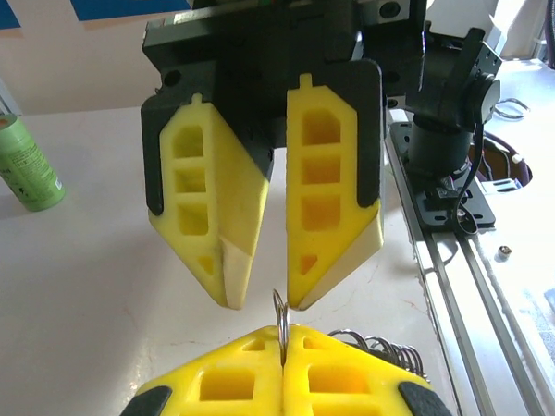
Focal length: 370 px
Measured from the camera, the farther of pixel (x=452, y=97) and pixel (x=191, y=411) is pixel (x=452, y=97).
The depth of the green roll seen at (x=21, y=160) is 404 millimeters.
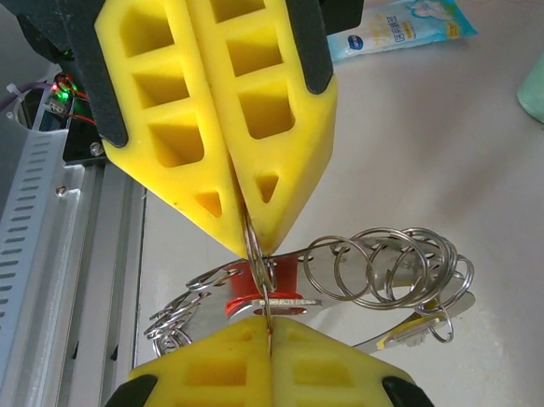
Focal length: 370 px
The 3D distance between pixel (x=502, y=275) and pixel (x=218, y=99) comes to 275 millimeters.
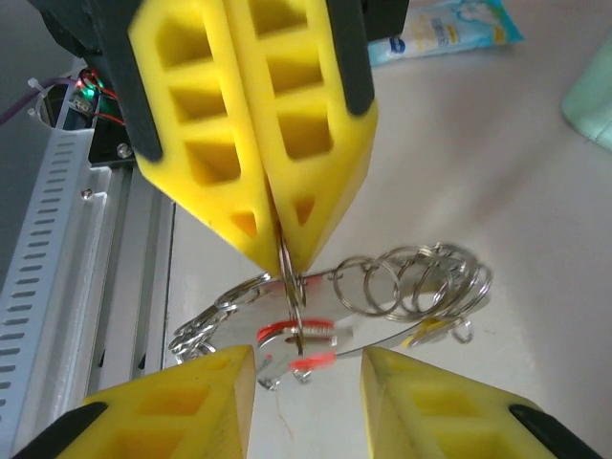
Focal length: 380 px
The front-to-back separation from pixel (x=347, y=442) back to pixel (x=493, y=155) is 103 millimeters.
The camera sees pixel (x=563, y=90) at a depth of 368 millimeters.
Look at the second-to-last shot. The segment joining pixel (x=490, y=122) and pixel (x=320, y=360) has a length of 357 millimeters.
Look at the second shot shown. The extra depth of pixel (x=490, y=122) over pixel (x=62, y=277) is 61 millimeters.
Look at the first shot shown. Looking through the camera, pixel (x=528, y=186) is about 384 millimeters away.
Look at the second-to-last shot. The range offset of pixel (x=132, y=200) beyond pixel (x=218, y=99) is 249 millimeters.
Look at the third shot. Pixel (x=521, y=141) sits 339 millimeters from the camera.
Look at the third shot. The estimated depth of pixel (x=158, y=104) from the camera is 77 millimeters.
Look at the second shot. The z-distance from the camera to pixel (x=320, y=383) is 72 millimeters.
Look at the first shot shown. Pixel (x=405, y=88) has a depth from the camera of 133 millimeters.
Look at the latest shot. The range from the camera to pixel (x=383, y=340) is 258 millimeters.
